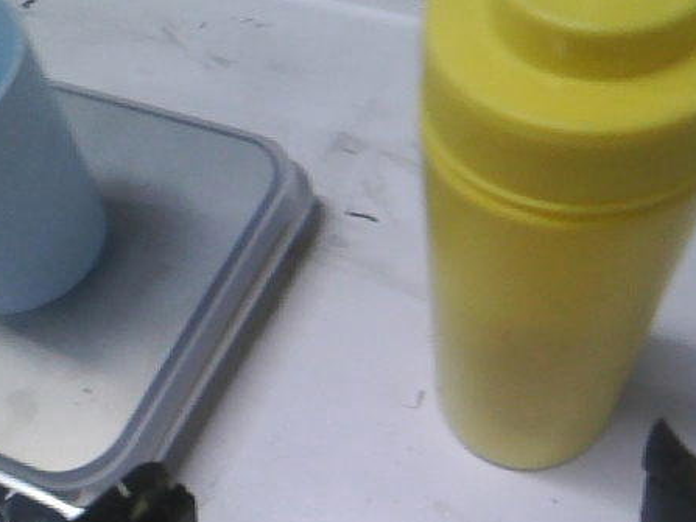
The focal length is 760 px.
[request] If you slide a sheet of paper down over the printed photo from its top edge, which of the bottle @ column 594, row 72 or the cup gets hidden first?
Options: the cup | the bottle
[reply] the bottle
[request] Which one, the cup or the bottle @ column 594, row 72, is not the rightmost of the two?
Options: the cup | the bottle
[reply] the cup
[request] If a person has spotted the bottle @ column 594, row 72, is looking rightward in the picture the right advice for finding the cup?
Options: no | yes
[reply] no
